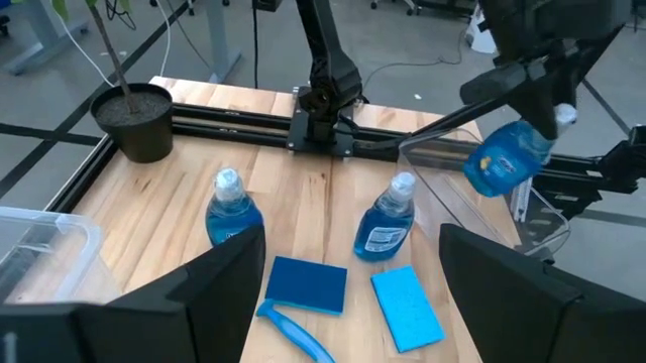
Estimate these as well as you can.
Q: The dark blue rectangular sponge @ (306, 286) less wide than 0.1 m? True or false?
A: true
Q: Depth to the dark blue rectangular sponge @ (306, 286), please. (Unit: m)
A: About 0.441 m from the camera.
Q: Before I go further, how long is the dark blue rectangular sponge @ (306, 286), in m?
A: Estimated 0.103 m.
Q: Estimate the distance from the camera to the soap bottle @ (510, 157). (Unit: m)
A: About 0.412 m.
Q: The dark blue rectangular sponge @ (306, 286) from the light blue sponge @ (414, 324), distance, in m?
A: Looks like 0.149 m.
